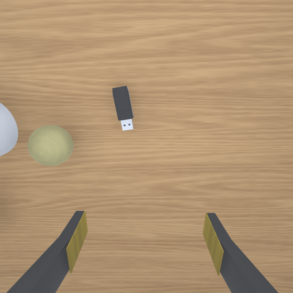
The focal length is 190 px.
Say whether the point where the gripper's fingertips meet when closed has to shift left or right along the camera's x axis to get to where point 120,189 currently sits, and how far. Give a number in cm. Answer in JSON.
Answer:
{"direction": "left", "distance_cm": 3.3}

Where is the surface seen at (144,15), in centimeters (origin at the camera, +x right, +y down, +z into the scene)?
(-0.2, -12.2, 17.6)

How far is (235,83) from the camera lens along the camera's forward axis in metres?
0.195

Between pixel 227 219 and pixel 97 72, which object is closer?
pixel 97 72

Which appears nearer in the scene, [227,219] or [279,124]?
[279,124]

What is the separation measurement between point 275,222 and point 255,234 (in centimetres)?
3.1

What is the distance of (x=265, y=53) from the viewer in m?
0.185

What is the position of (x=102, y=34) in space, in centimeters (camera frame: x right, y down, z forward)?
(-4.2, -10.9, 18.1)

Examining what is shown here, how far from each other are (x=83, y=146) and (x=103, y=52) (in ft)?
0.344

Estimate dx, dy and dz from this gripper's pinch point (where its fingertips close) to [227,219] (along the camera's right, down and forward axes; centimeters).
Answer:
(11.0, 3.6, 9.9)

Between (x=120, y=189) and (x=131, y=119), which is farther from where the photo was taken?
(x=120, y=189)

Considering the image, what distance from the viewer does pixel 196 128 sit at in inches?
8.32

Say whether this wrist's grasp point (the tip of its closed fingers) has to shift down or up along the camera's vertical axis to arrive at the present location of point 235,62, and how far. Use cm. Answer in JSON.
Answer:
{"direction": "up", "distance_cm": 14.7}

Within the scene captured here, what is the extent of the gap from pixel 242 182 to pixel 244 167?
20mm

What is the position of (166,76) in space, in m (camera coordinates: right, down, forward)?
(0.020, -0.073, 0.193)

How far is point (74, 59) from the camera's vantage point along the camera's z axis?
189 millimetres

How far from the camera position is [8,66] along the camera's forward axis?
19.3 centimetres

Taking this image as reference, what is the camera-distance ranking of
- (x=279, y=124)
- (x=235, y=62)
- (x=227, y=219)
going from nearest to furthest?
(x=235, y=62) < (x=279, y=124) < (x=227, y=219)

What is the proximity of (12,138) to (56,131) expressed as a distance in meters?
0.065

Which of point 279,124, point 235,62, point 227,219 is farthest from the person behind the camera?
point 227,219

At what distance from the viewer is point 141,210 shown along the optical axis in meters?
0.250

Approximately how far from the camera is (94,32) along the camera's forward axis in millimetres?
181

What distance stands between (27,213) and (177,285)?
0.824 feet

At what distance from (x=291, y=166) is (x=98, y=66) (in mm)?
249

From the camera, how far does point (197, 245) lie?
26.8 centimetres

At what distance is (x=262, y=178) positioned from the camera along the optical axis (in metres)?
0.231

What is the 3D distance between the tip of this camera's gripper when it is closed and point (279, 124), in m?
0.180
